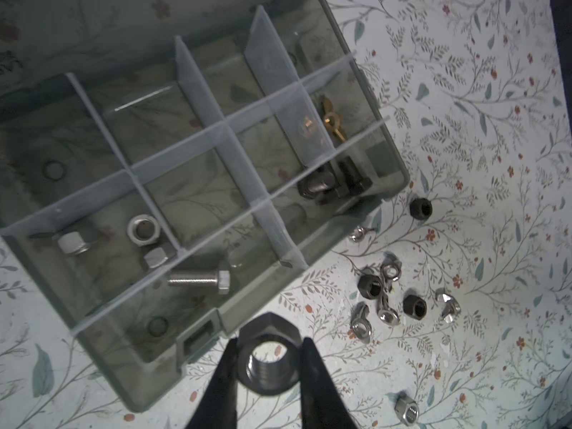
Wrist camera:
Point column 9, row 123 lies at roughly 15.9 cm from the camera.
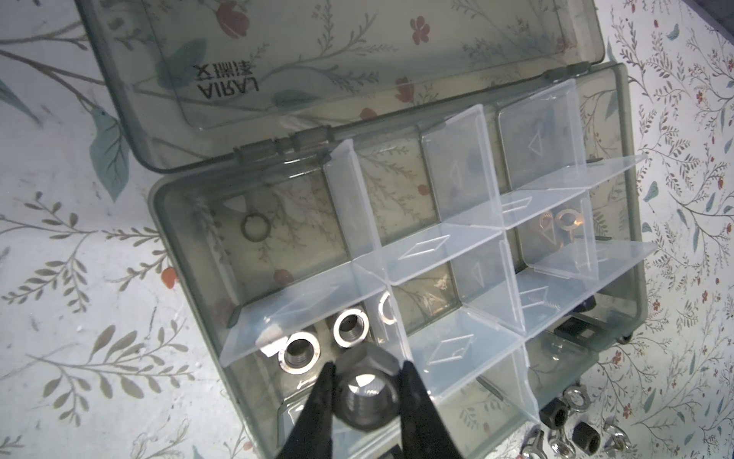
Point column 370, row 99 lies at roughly 16.6 cm from the camera.
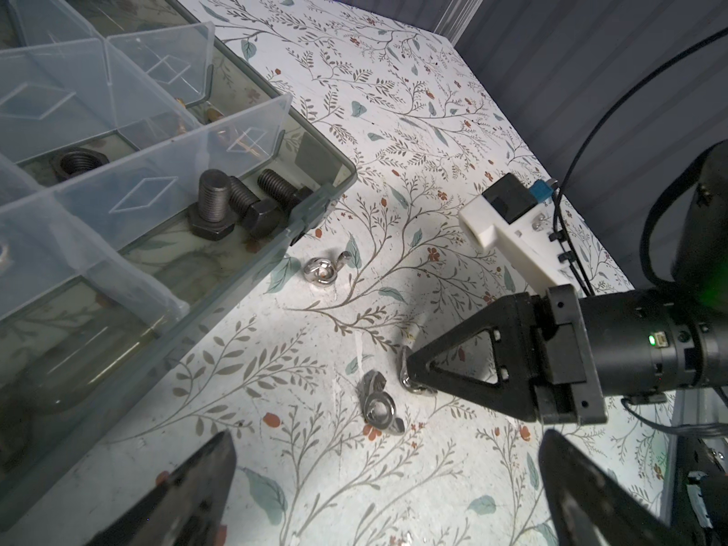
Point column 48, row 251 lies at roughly 13.5 cm from the camera.
